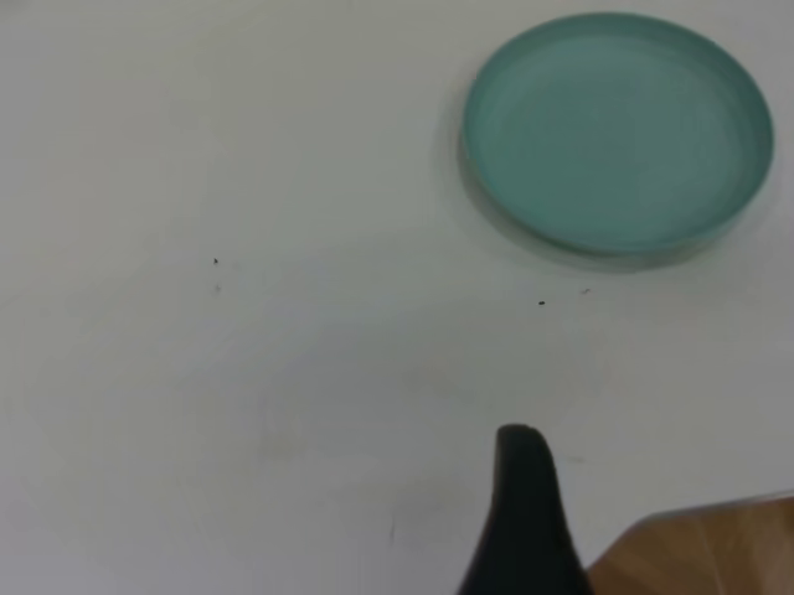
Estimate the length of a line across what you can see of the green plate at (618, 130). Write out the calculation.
Real size ≈ 20.1 cm
Edges: (462, 111), (767, 172)
Size in the image = √((767 - 462)² + (172 - 111)²) = 311 px
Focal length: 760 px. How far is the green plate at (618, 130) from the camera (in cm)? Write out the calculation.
Depth = focal length · real size / size in the image = 760 · 20.1 / 311 = 49.1 cm
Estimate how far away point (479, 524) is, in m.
0.414
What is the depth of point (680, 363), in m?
0.449
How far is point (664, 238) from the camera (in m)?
0.482
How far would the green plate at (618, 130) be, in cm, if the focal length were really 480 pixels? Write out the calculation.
Depth = focal length · real size / size in the image = 480 · 20.1 / 311 = 31.0 cm
